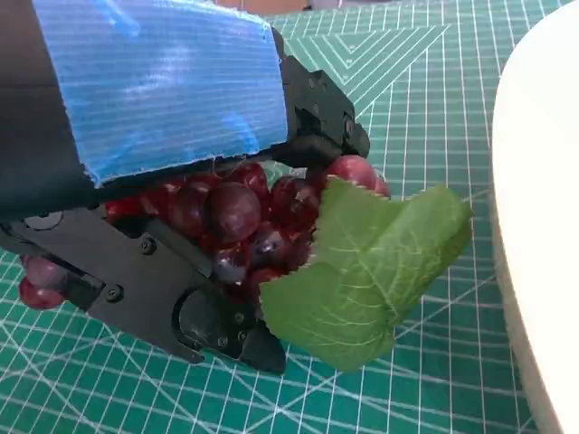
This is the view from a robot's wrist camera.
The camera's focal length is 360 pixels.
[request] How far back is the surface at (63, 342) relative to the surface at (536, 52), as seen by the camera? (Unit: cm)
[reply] About 4.0 cm.
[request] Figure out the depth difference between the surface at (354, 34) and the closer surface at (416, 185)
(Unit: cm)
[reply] 9.0 cm, approximately.
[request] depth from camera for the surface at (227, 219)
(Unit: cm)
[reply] 9.9 cm.
